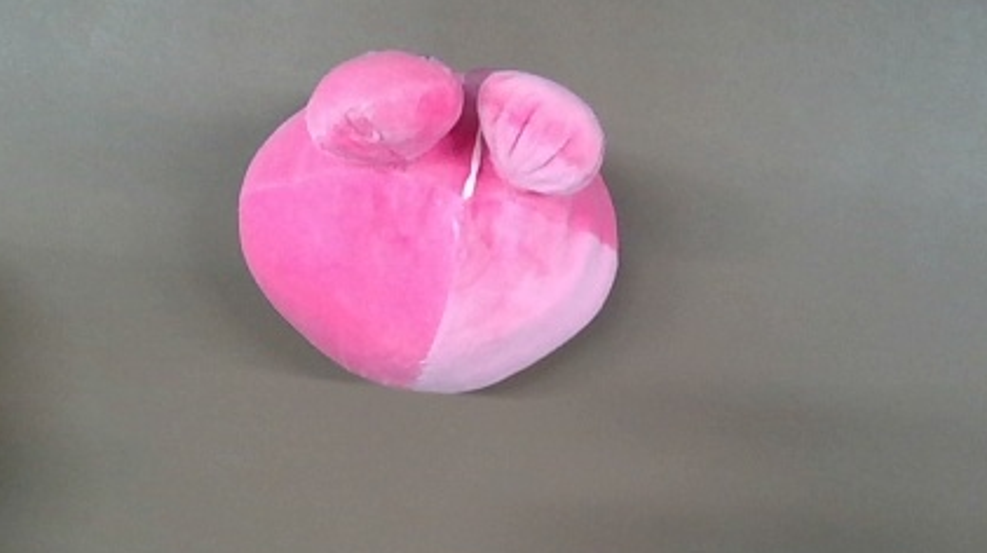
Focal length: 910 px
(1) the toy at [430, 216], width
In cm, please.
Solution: ~17.8cm
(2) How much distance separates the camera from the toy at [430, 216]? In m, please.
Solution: ~0.373m
